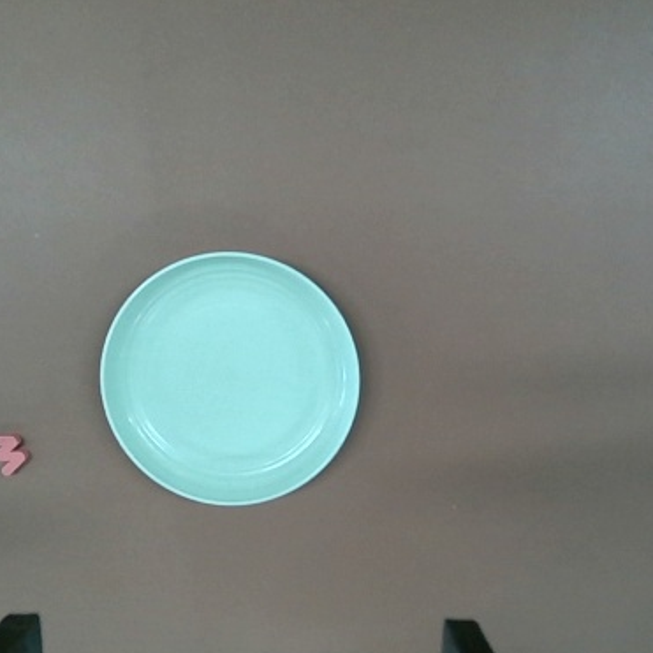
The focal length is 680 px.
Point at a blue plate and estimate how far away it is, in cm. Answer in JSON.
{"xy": [227, 358], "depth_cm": 53.9}
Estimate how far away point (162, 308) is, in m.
0.529
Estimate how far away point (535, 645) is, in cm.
59.2
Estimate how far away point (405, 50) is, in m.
0.494
